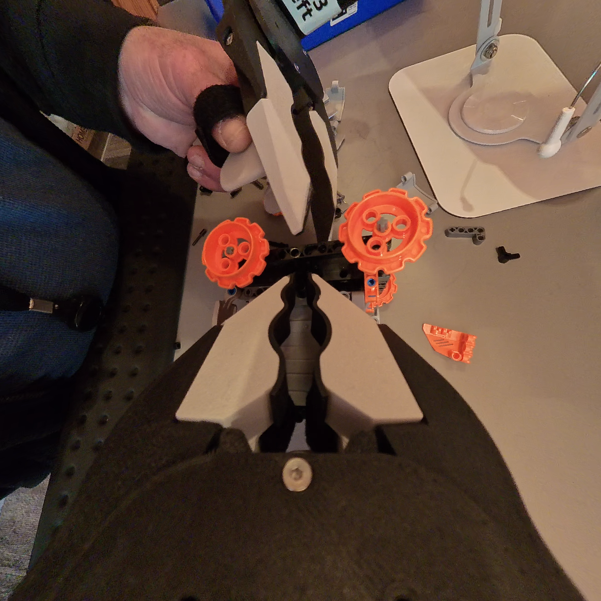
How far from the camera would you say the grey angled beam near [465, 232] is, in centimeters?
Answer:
24.0 cm
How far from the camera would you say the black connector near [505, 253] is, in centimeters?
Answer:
22.7 cm
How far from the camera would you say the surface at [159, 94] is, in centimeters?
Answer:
16.5 cm
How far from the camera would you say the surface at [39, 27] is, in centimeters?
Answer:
16.5 cm
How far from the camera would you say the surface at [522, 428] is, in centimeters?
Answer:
19.3 cm
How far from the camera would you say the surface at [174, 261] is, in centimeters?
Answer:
28.2 cm
